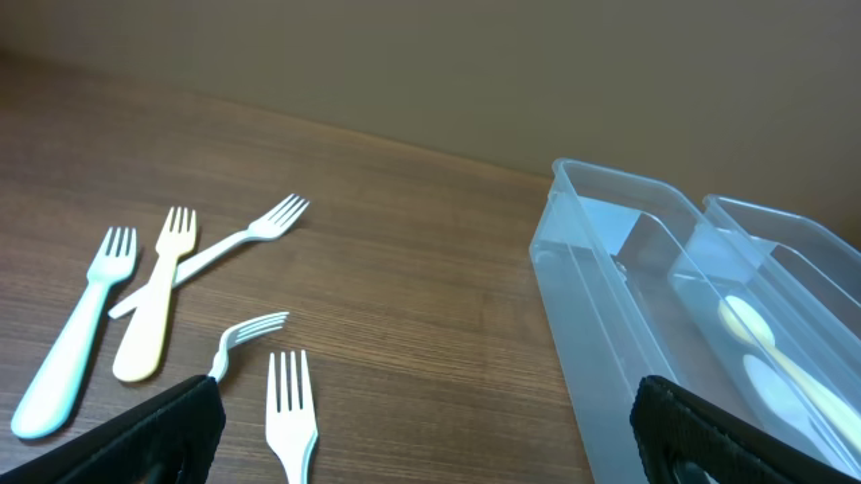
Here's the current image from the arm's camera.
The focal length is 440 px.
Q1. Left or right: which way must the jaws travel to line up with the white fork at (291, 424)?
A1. left

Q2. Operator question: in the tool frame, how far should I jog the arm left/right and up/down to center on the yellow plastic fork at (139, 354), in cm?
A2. left 16.8, down 9.5

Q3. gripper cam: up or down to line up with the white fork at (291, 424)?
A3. down

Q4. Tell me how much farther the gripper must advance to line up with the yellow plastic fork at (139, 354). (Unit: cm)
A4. 12.5

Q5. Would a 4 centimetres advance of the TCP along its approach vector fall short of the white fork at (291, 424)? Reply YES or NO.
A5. YES.

